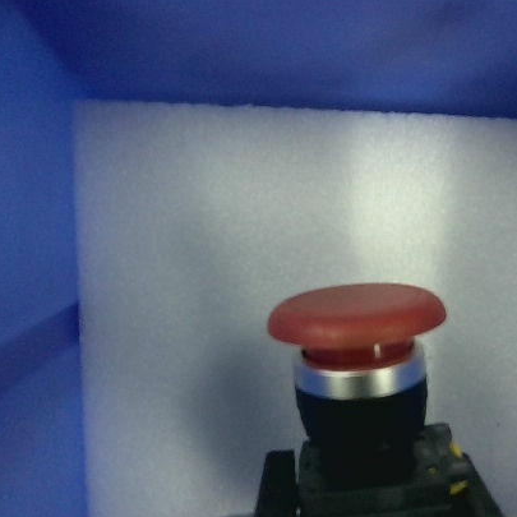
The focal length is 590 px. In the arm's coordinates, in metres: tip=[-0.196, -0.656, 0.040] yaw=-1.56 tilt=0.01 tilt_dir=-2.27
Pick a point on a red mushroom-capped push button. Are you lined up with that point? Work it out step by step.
Red mushroom-capped push button: at (345, 326)
Spot straight below the gripper: (367, 488)
Error right in the image ≈ -0.006 m
Error up in the image ≈ 0.050 m
Image right, in the arm's axes = (cos(yaw), sin(yaw)) = (cos(-1.56), sin(-1.56)) = (0.011, -1.000)
Image up, in the arm's axes = (-sin(yaw), cos(yaw)) = (1.000, 0.011)
Move = error right × image right + error up × image up = -0.006 × (0.011, -1.000) + 0.050 × (1.000, 0.011) = (0.050, 0.007) m
New position = tip + move = (-0.196, -0.656) + (0.050, 0.007) = (-0.146, -0.649) m
Length of the move = √(0.050² + 0.007²) = 0.050 m
Lined up (within 0.02 m)? 0.050 ≥ 0.02, so no
